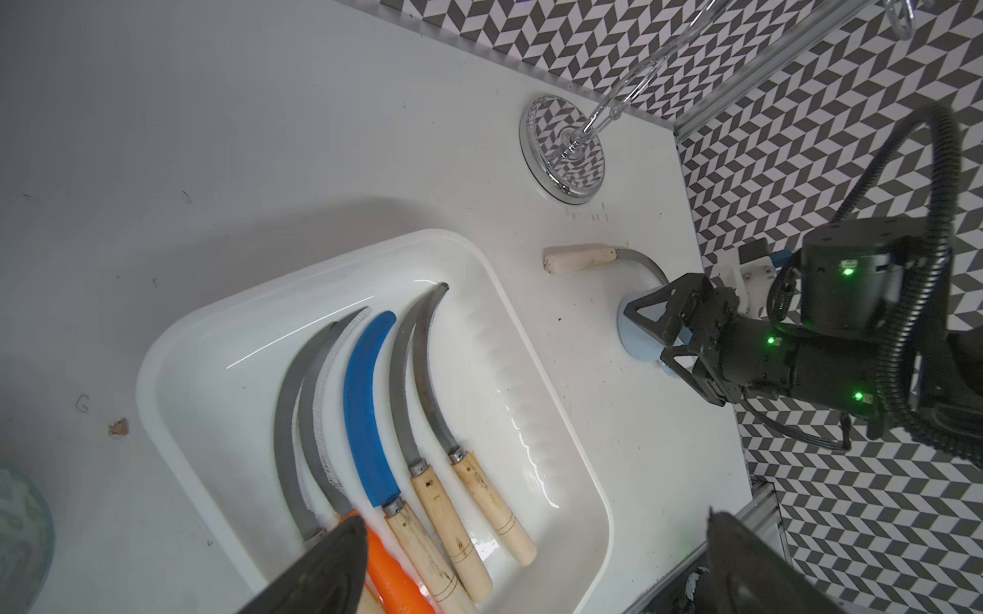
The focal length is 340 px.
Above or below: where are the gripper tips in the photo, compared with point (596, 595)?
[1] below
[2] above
2
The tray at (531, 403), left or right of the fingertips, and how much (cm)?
right: 1.8 cm
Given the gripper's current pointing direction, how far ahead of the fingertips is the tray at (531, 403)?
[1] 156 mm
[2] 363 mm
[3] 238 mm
3
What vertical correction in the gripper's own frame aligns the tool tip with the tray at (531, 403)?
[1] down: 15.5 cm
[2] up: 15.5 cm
1
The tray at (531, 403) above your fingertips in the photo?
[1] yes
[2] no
1
